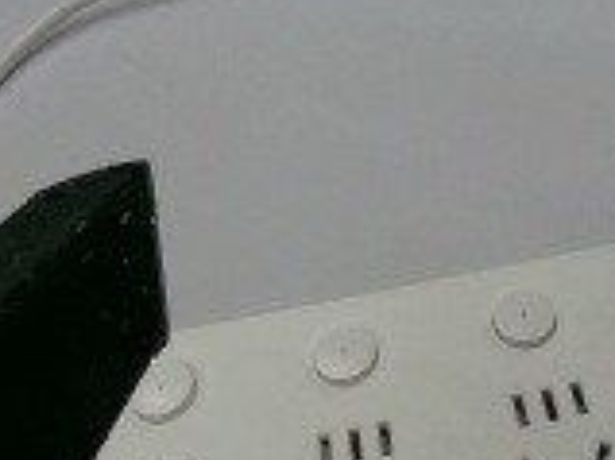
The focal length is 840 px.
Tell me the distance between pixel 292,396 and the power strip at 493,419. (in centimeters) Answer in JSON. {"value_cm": 4.4}
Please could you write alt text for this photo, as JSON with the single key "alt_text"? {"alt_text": "A power strip with round buttons and dark slots on a plain surface, with a dark gripper finger at the left"}
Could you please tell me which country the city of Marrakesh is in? Marrakesh is in Morocco.
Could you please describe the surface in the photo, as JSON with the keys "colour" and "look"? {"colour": "pale grey", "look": "plain and smooth"}
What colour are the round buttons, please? White
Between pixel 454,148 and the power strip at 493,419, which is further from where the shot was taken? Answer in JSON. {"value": "pixel 454,148"}
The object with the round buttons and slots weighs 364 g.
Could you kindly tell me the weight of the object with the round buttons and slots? 364 g
